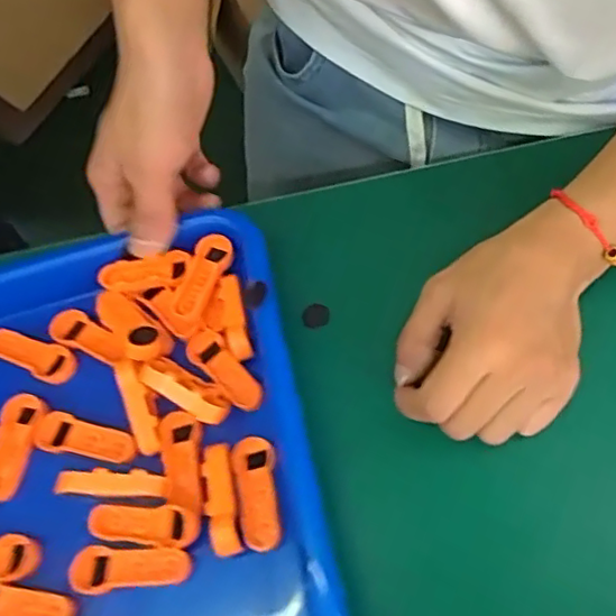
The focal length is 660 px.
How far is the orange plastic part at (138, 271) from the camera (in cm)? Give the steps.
Opposite edges: (97, 279), (185, 264)
True size ≈ 5.0 cm
Size in pixels = √((185 - 97)² + (279 - 264)²) = 89 px
Distance from the camera = focal length · true size / size in pixels = 660 · 5.0 / 89 = 37.1 cm
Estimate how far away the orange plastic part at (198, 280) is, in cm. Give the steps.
Opposite edges: (224, 236), (176, 335)
True size ≈ 6.0 cm
Size in pixels = √((224 - 176)² + (335 - 236)²) = 110 px
Distance from the camera = focal length · true size / size in pixels = 660 · 6.0 / 110 = 36.0 cm
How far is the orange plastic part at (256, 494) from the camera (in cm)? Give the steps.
Opposite edges: (251, 436), (262, 552)
True size ≈ 5.6 cm
Size in pixels = √((262 - 251)² + (552 - 436)²) = 117 px
Distance from the camera = focal length · true size / size in pixels = 660 · 5.6 / 117 = 31.6 cm
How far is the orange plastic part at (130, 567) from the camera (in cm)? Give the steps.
Opposite edges: (68, 570), (192, 570)
True size ≈ 5.7 cm
Size in pixels = 192 - 68 = 124 px
Distance from the camera = focal length · true size / size in pixels = 660 · 5.7 / 124 = 30.3 cm
